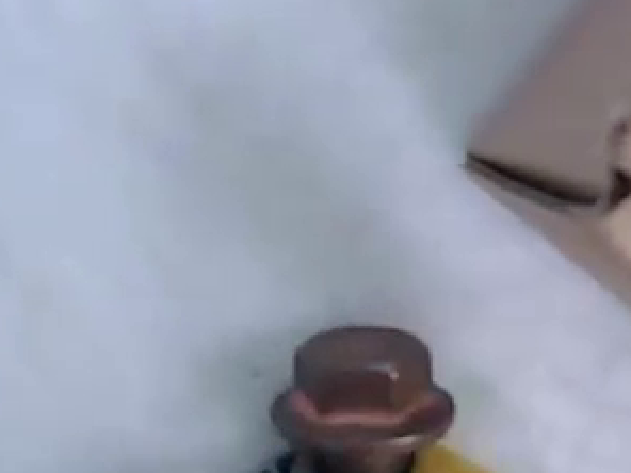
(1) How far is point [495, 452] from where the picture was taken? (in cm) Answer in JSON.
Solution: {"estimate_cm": 12.7}
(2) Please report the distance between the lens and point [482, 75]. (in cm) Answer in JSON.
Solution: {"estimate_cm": 12.1}
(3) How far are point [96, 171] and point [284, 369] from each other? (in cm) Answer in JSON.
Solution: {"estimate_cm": 3.3}
